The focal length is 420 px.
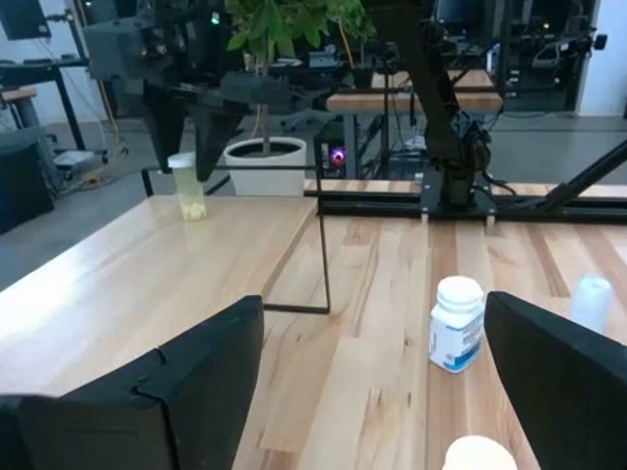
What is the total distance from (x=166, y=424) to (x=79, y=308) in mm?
274

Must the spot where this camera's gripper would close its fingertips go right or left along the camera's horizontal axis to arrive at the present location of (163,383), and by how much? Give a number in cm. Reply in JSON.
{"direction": "left", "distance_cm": 3.8}

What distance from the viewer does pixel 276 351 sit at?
45.7 centimetres

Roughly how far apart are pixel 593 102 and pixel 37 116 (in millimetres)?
5584

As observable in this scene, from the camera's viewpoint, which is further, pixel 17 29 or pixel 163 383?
pixel 17 29

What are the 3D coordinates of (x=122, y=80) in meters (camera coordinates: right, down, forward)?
(-0.151, -0.123, 0.342)

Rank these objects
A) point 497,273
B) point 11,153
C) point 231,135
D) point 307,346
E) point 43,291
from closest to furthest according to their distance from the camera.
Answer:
point 43,291, point 231,135, point 307,346, point 497,273, point 11,153

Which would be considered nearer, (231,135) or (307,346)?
(231,135)

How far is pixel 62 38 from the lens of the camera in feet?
12.367

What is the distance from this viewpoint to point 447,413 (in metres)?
0.364

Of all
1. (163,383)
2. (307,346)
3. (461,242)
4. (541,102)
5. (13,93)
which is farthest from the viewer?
(541,102)

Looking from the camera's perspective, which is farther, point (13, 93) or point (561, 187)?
point (13, 93)

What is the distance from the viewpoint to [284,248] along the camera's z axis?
0.353m

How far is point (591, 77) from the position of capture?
450.9 cm

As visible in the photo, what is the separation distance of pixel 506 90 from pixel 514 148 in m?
2.028

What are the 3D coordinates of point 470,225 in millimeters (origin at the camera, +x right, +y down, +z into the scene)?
(263, -16, 693)

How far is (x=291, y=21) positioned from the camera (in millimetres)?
565

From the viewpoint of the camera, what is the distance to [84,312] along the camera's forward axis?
11.37 inches

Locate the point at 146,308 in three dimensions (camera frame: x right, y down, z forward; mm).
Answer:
(-111, 49, 288)

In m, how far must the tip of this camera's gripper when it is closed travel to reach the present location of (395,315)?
0.402

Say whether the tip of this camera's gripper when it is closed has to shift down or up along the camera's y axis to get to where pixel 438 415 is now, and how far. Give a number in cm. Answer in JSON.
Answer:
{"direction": "down", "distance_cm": 13.8}

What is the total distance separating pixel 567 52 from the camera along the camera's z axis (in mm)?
1790

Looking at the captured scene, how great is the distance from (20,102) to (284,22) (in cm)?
380.8

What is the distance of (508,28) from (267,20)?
6.585 feet

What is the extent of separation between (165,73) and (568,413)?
1.155 ft

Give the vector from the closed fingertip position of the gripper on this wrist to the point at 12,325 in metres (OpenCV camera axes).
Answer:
(-0.211, 0.039, 0.173)

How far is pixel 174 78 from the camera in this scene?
34.8 cm
